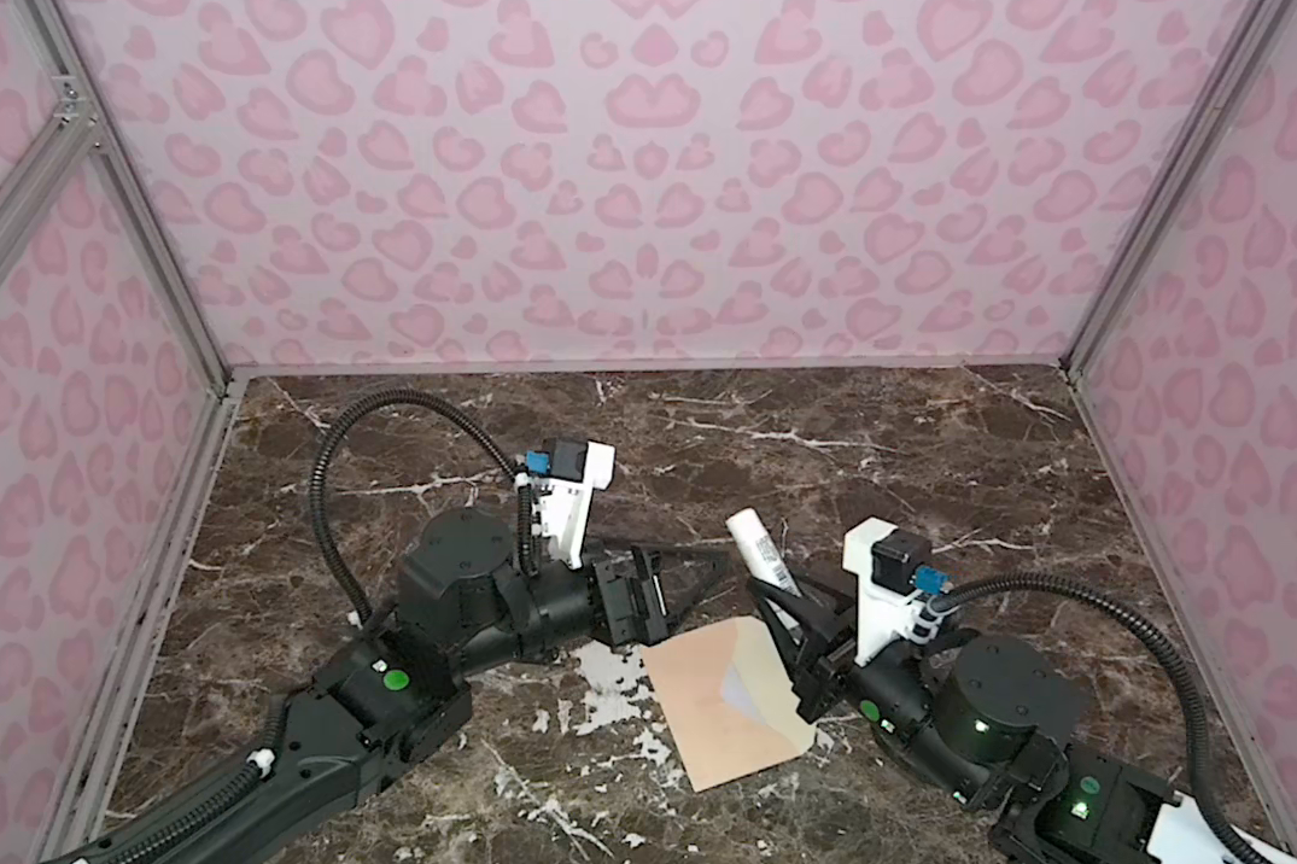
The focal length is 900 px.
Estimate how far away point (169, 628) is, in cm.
99.1
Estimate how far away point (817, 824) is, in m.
0.847
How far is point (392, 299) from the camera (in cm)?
118.7
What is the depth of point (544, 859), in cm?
83.1
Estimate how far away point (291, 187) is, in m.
1.058
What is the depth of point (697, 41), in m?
0.940
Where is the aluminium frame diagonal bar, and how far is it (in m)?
(36, 179), 0.854 m
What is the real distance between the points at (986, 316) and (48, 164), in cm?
111.2
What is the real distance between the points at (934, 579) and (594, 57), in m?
0.663
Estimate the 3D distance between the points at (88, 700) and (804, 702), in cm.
79.7
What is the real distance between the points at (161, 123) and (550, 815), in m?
0.838
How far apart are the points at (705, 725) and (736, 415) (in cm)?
42.4
